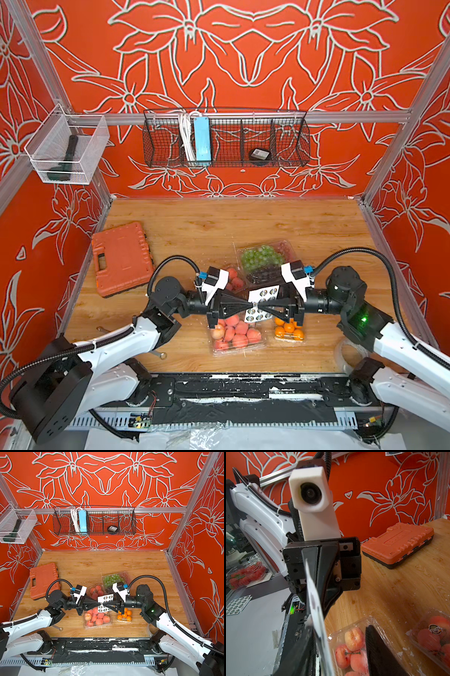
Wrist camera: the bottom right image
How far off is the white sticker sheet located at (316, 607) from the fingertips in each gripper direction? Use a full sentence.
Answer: Getting the fingertips onto the white sticker sheet located at (316, 607) requires moving 1.7 cm to the left, 2.2 cm up and 0.2 cm forward.
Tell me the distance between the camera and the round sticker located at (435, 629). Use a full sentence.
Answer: The camera's distance to the round sticker located at (435, 629) comes out to 26.2 cm.
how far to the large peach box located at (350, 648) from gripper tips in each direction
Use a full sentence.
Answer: I can touch the large peach box located at (350, 648) with my fingertips by moving 2.1 cm to the right, 18.1 cm down and 9.7 cm forward.
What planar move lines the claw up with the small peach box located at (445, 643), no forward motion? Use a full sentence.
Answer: Getting the TCP in line with the small peach box located at (445, 643) takes 20.6 cm to the right and 15.7 cm down.
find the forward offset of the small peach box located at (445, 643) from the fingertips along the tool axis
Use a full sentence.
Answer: Only counting the approach direction, the small peach box located at (445, 643) is forward of the fingertip plane by 9.1 cm.
